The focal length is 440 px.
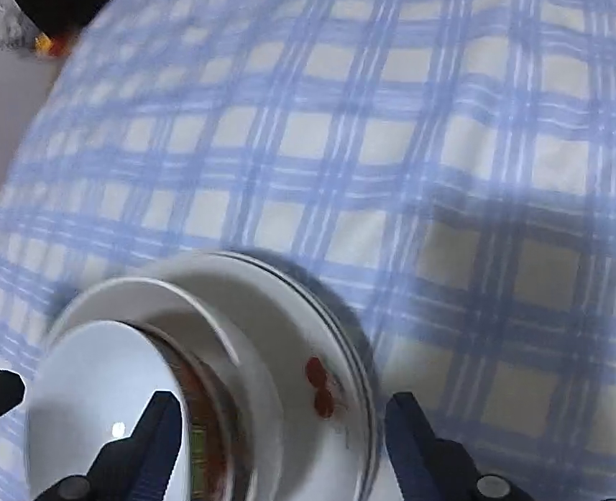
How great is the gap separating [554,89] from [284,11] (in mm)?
203

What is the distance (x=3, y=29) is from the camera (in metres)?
0.870

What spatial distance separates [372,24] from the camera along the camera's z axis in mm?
268

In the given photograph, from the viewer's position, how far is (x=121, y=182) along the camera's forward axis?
0.316 m

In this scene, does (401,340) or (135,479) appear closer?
(135,479)

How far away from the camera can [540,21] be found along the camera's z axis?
216mm

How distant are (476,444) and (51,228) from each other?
1.187ft

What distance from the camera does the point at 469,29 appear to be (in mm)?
233

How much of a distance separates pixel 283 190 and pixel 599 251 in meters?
0.169

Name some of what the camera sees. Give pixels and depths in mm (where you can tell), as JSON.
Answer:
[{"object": "white deep plate", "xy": [177, 300]}, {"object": "white bowl", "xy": [97, 399], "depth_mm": 175}, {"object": "cherry plate", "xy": [305, 328], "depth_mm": 197}, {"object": "red-and-green patterned bowl", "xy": [205, 435], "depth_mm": 131}]

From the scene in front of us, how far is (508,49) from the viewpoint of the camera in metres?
0.217

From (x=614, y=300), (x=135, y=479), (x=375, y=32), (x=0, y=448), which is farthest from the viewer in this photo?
(x=0, y=448)

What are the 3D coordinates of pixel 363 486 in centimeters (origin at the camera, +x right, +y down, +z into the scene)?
(2.5, 9.9, 16.8)

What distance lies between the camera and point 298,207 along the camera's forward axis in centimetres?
24.3

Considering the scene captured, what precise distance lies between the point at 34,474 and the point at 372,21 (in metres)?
0.333

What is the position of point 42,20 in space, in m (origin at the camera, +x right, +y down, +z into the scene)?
(-0.663, -0.609, 0.876)

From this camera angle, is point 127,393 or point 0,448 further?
point 0,448

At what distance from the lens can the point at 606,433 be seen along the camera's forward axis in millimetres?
145
